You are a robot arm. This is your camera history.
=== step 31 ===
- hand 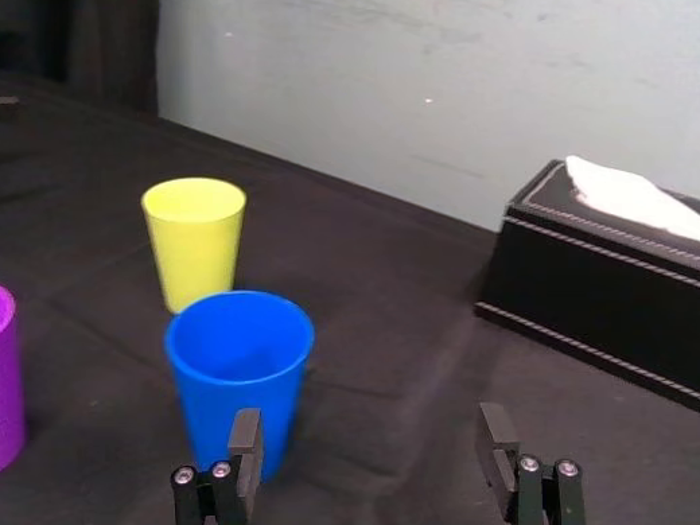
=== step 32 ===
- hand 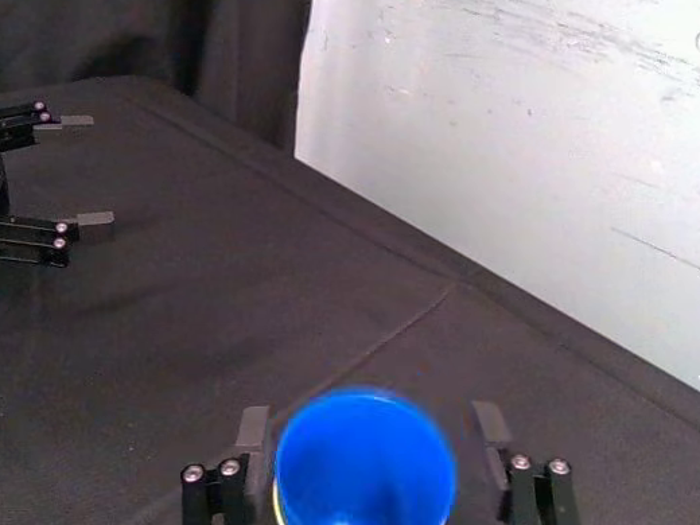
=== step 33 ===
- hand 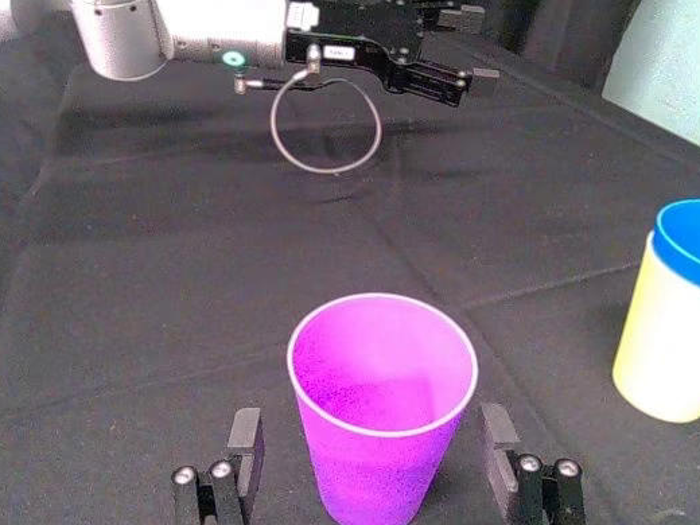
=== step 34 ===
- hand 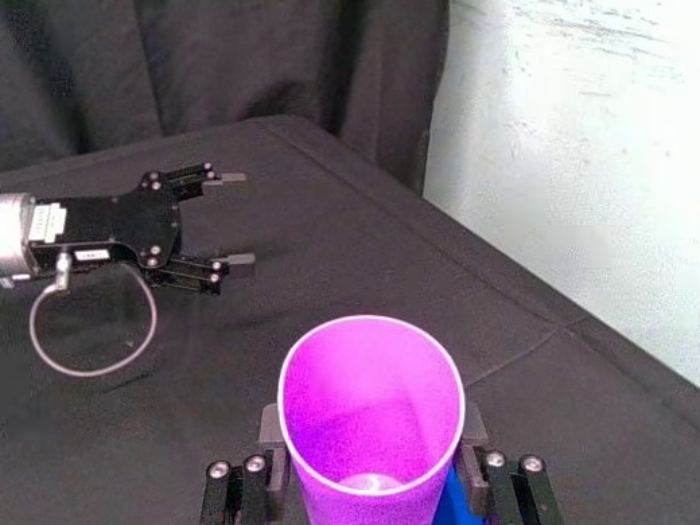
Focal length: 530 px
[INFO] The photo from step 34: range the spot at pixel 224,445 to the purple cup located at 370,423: 0.20 m.
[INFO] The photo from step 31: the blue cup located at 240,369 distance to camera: 0.28 m.
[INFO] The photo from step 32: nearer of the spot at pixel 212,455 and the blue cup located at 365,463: The blue cup located at 365,463.
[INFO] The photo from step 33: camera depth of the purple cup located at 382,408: 0.23 m.
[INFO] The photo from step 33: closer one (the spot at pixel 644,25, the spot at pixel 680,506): The spot at pixel 680,506.
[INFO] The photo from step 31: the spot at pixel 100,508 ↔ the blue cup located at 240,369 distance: 0.09 m.
